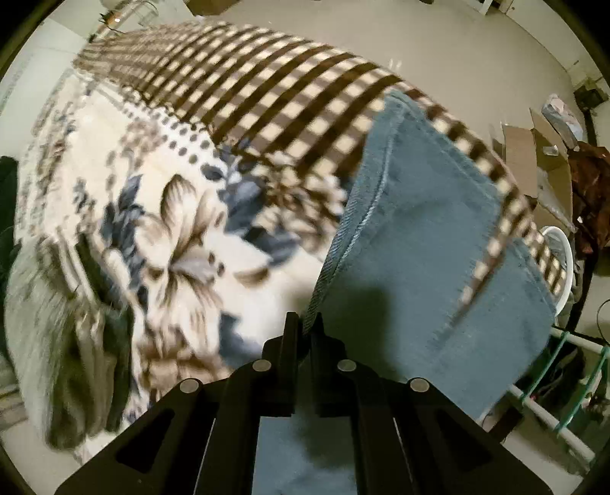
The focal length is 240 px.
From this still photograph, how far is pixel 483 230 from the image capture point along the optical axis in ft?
0.351

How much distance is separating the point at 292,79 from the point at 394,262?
0.442 ft

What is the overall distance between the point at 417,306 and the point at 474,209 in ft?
0.220

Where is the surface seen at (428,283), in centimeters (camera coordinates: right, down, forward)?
(6.7, 1.4, 11.2)

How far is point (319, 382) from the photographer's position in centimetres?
6.2

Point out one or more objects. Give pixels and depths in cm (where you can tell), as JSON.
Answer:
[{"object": "white rack", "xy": [553, 411]}, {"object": "blanket", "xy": [266, 95], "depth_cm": 12.7}, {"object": "fuzzy cloth", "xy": [49, 343]}, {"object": "jeans", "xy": [419, 248], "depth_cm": 11.2}]

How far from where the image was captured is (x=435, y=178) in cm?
10.9

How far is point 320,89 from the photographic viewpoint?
4.85 inches

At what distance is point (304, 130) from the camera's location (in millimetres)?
126

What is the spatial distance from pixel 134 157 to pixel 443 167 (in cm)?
22.1

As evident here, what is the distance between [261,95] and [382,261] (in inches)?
5.14

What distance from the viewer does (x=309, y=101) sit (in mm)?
124

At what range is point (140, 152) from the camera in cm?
13.9

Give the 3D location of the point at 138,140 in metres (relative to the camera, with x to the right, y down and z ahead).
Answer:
(-0.136, -0.098, 0.141)

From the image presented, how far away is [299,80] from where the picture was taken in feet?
0.407
